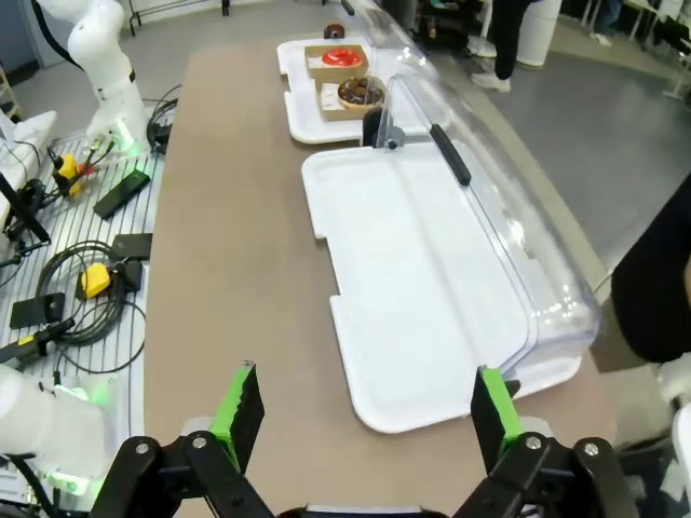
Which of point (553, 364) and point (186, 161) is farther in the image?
point (186, 161)

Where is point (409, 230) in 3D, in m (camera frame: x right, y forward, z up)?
(0.094, 0.575, 0.056)

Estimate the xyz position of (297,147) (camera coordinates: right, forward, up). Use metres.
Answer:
(-0.089, 0.689, 0.221)

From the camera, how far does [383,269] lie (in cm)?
53.4

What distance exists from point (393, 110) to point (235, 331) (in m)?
0.403

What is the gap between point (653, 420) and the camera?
1220mm

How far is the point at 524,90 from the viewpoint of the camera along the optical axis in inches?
98.22

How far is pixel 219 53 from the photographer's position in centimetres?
93.4

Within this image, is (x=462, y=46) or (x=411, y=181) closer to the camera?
(x=411, y=181)

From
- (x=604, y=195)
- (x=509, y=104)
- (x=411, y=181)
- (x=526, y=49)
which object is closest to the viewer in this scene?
(x=411, y=181)

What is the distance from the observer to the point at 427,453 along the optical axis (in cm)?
40.2

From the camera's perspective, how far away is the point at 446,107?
1.527ft

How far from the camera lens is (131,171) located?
0.865 m

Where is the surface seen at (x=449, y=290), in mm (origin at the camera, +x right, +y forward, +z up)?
(140, 517, -31)

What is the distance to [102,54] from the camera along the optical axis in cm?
65.6

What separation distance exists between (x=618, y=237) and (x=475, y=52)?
2.002 meters

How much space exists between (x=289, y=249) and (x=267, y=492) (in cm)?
32.9

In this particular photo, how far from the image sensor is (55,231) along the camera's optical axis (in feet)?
2.496

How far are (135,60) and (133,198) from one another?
281.0 centimetres

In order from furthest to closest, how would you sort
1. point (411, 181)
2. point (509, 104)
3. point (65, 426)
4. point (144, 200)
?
point (509, 104)
point (144, 200)
point (411, 181)
point (65, 426)

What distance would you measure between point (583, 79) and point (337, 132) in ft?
10.823

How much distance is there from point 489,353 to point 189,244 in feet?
1.489

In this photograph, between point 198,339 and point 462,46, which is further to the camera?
point 462,46
